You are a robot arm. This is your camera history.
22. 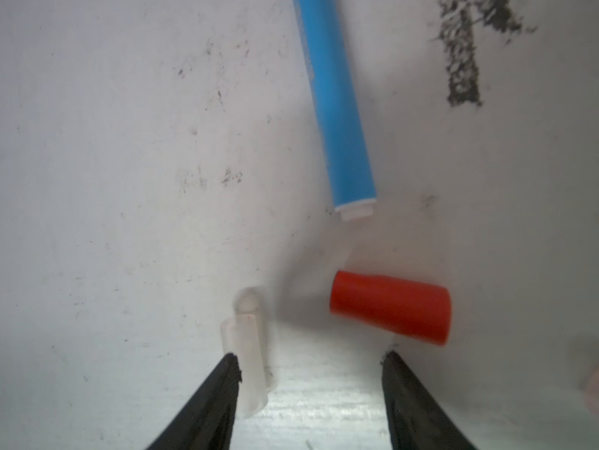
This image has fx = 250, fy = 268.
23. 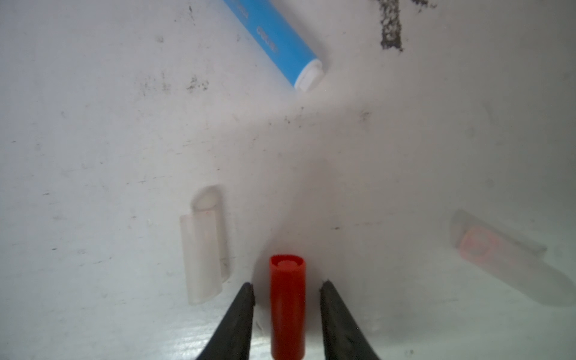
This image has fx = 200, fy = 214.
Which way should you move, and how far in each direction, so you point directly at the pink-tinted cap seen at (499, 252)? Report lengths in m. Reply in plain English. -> Aligning the claw with the pink-tinted cap seen at (499, 252) in the gripper's frame takes 0.098m right and 0.017m up.
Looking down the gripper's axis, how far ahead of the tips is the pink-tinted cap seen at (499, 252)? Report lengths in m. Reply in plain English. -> The approach-axis offset between the TCP and the pink-tinted cap seen at (499, 252) is 0.005m.
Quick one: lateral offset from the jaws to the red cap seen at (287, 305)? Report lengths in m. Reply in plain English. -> Relative to the jaws, the side-to-side position of the red cap seen at (287, 305) is 0.001m right.
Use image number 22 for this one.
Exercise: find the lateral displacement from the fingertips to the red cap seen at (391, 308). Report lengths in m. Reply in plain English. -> Taken left-right from the claw, the red cap seen at (391, 308) is located 0.029m right.
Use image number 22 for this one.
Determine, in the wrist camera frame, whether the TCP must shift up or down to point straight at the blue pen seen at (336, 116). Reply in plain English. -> In the wrist camera image, pointing straight at the blue pen seen at (336, 116) requires the gripper to move up.
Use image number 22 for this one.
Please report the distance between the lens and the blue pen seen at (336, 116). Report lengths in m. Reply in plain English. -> The range from the camera to the blue pen seen at (336, 116) is 0.087m.
